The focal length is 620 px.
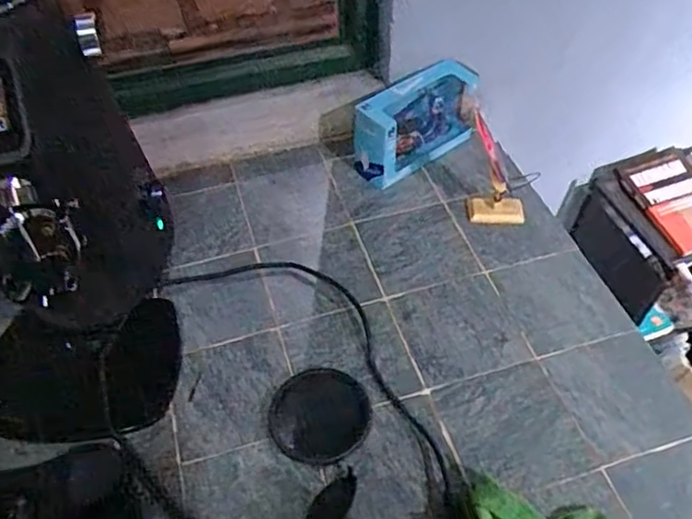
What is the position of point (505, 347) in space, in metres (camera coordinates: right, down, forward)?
(0.210, 0.115, 0.811)

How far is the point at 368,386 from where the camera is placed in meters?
0.769

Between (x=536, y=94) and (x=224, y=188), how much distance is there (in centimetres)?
79.5

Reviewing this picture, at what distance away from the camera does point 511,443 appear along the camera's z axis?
720 millimetres

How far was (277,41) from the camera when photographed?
1.030m

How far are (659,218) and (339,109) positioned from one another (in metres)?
0.709

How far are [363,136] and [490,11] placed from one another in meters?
0.466

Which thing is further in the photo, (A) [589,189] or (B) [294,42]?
(A) [589,189]

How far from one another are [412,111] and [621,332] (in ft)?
1.580

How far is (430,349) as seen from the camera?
0.804 meters

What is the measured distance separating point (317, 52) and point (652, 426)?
75.2cm

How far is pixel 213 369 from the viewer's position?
788mm

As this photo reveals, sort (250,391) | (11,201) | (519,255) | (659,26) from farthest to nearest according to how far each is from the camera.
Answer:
(659,26) → (519,255) → (250,391) → (11,201)

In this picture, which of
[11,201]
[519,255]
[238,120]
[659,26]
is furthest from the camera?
[659,26]

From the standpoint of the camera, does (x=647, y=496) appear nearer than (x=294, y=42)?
Yes

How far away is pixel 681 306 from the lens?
5.152 feet

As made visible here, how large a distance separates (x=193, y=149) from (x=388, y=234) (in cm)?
35.6

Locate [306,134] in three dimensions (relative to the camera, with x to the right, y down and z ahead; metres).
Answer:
(-0.067, -0.213, 1.055)

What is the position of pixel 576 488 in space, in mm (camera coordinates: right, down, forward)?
(255, 253, 683)

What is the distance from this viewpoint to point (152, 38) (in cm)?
106.8

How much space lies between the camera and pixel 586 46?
4.415ft

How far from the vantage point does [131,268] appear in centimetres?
84.7
